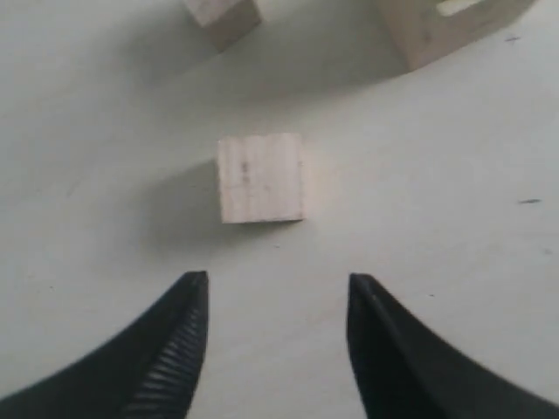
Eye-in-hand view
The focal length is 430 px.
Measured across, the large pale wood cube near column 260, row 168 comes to 2 inches.
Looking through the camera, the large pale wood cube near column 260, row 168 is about 10 inches away.
